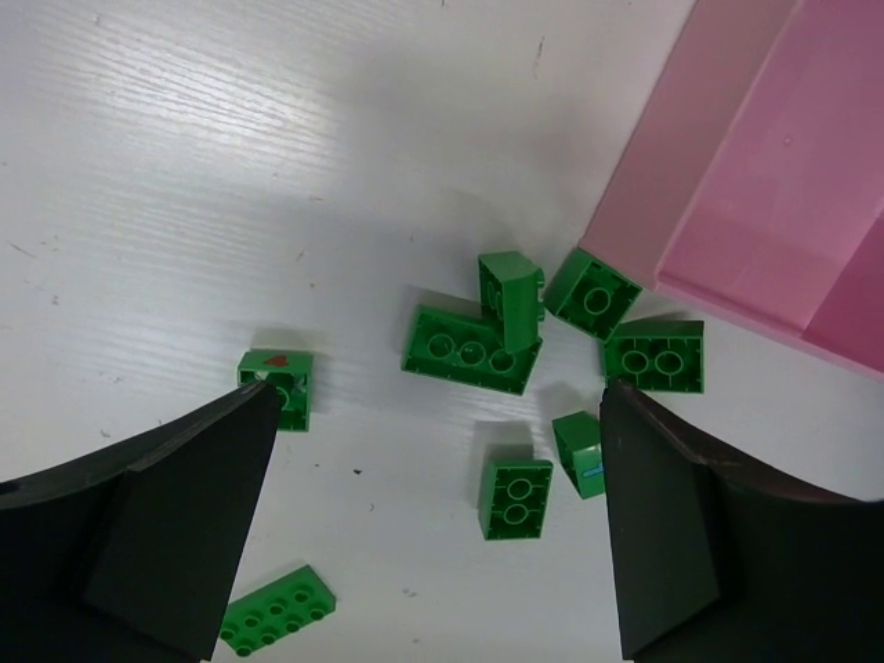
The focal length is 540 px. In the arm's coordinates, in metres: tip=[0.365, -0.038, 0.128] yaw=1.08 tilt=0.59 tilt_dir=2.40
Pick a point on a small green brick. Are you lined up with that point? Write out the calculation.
Small green brick: pixel (514, 493)
Going straight down, the gripper lands at: (390, 297)
Error right in the image ≈ 0.061 m
Error up in the image ≈ -0.105 m
Image right, in the arm's axes = (cos(yaw), sin(yaw)) = (cos(1.08), sin(1.08)) = (0.471, 0.882)
Image up, in the arm's axes = (-sin(yaw), cos(yaw)) = (-0.882, 0.471)
Move = error right · image right + error up · image up = 0.061 · (0.471, 0.882) + (-0.105) · (-0.882, 0.471) = (0.121, 0.004) m
New position = tip + move = (0.365, -0.038) + (0.121, 0.004) = (0.486, -0.034) m
Length of the move = √(0.121² + 0.004²) = 0.121 m
Lined up (within 0.02 m)? 0.121 ≥ 0.02, so no
